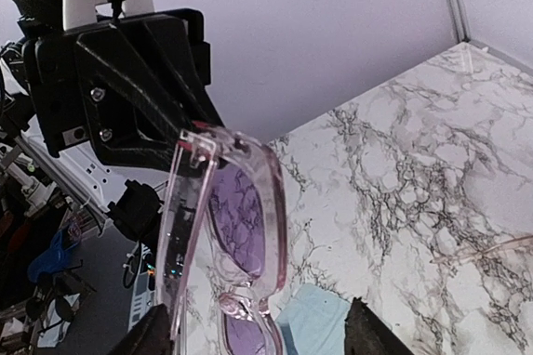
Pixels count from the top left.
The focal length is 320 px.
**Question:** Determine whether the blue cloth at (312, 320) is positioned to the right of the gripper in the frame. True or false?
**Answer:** True.

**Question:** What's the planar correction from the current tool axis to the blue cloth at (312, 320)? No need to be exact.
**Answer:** In the gripper frame, pointing the fingers straight at the blue cloth at (312, 320) calls for a shift of 7 centimetres right and 23 centimetres down.

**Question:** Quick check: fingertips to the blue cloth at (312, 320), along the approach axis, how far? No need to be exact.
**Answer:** Along the gripper's pointing direction, the blue cloth at (312, 320) lies ahead of the fingertips by 17 centimetres.

